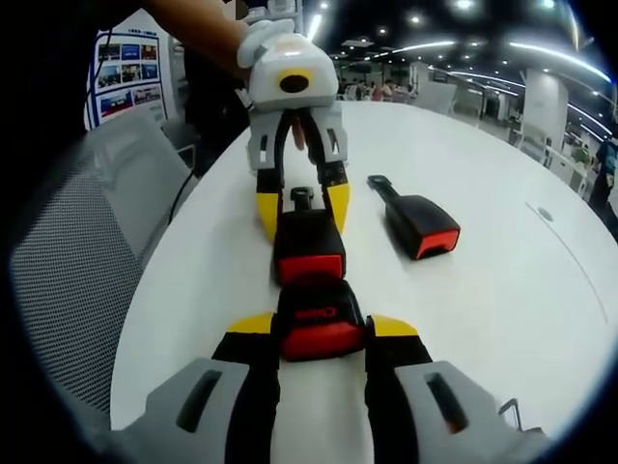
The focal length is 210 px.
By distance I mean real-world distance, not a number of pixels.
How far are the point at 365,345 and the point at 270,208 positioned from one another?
13.8 centimetres

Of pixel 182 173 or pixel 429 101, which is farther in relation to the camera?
pixel 429 101

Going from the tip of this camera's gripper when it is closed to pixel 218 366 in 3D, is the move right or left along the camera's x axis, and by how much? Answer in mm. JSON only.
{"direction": "left", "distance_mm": 40}

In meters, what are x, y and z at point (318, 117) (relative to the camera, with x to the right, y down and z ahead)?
(0.002, -0.106, 0.176)

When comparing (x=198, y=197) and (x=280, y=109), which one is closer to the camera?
(x=280, y=109)

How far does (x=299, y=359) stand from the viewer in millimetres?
106

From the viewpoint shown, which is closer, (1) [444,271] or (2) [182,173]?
(1) [444,271]

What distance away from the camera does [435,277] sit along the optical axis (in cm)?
15.4

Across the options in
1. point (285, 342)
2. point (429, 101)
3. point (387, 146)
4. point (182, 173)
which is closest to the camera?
point (285, 342)

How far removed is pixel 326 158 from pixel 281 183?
4.8 cm

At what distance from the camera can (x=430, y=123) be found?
724 millimetres

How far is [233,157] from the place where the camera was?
1.485 ft

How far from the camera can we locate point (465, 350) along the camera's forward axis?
0.098 meters

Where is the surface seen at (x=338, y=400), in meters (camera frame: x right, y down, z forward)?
(0.014, 0.103, 0.089)

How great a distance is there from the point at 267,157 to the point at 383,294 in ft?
0.509

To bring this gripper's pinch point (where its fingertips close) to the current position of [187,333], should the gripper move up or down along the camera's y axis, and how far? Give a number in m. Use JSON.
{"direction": "down", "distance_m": 0.021}

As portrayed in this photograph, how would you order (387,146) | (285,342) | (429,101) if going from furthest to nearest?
1. (429,101)
2. (387,146)
3. (285,342)

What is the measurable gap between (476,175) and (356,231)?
0.334m

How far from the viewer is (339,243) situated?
157mm

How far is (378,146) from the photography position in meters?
0.438

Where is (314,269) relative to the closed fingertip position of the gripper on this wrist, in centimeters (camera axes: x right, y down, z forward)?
(-0.5, -3.3, 2.0)

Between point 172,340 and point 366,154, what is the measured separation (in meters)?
0.434

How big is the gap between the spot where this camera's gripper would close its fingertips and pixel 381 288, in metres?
0.058

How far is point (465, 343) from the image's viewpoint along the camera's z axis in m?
0.102

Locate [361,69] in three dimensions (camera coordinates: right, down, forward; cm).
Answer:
(138.1, -479.1, 465.9)

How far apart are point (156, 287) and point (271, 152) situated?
181 mm

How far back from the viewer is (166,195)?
0.266 metres
